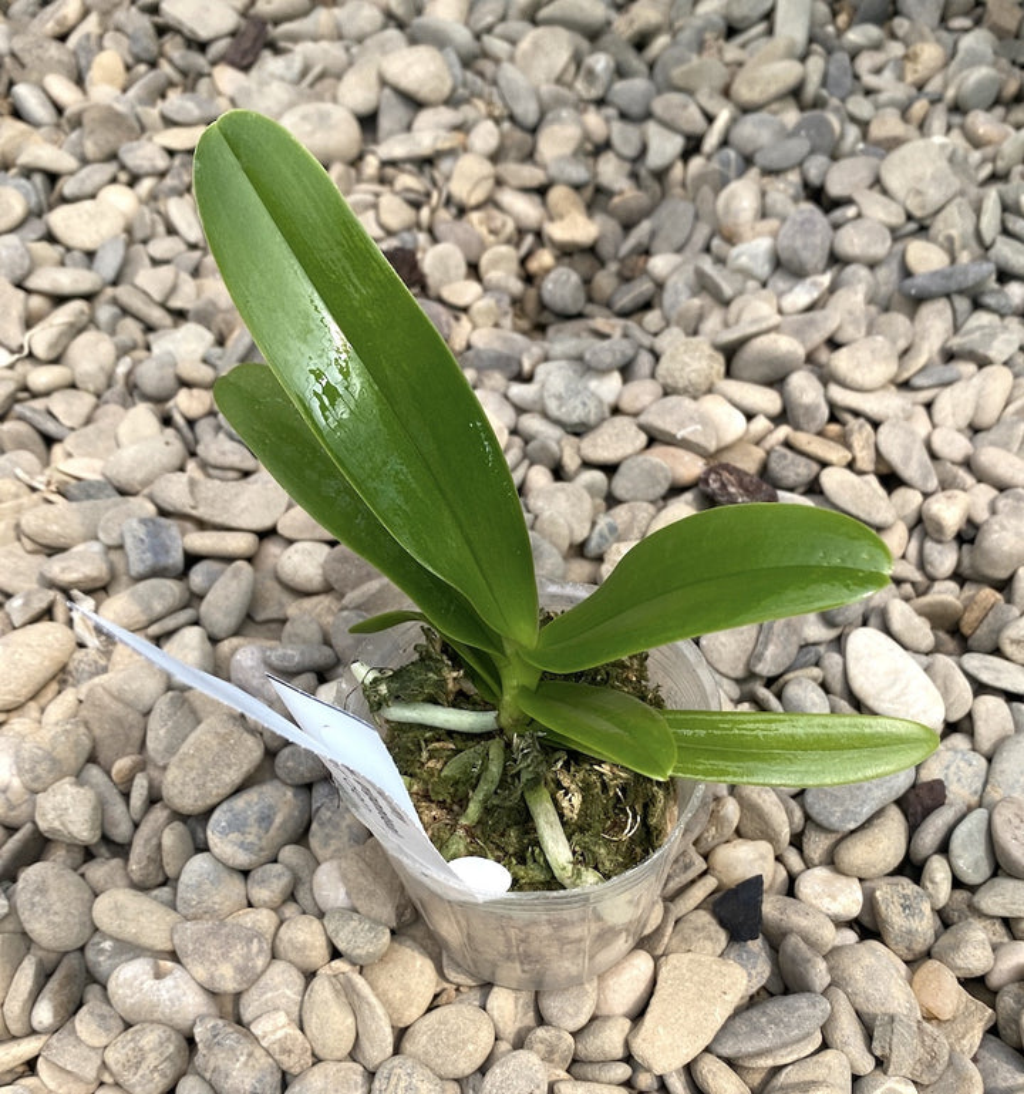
Operator: Edge to edge, how wide is the clear plastic pot?
a: 40.8 cm
b: 19.8 cm
c: 9.6 cm
d: 4.7 cm
Robot: c: 9.6 cm
Operator: I'm curious how long the pebble at (686, 1009) is.
a: 3.6 cm
b: 1.1 cm
c: 6.4 cm
d: 2.0 cm
Robot: a: 3.6 cm
Operator: Judging by the image, how wide do you think the gray pebble at (258, 824) is?
a: 3.6 cm
b: 2.1 cm
c: 6.2 cm
Robot: b: 2.1 cm
Operator: The pebble at (686, 1009) — how wide is it in reality?
a: 2.1 cm
b: 1.0 cm
c: 0.5 cm
d: 4.4 cm
Robot: a: 2.1 cm
Operator: How far apart are the ribbon tag at (346, 768) and the gray pebble at (258, 824) in real space, point to point?
a: 25.8 cm
b: 56.3 cm
c: 122.9 cm
d: 11.8 cm
Robot: d: 11.8 cm
Operator: Please give distance of the orchid plant at (468, 515) from the pebble at (686, 1009).
a: 51.1 cm
b: 15.2 cm
c: 93.8 cm
d: 27.8 cm
Robot: b: 15.2 cm
Operator: When you look at this picture and think about how far things are from the camera, which would you say is nearer, the broad green leaf at (366, 367) or the gray pebble at (258, 824)?
a: the gray pebble
b: the broad green leaf
Robot: b: the broad green leaf
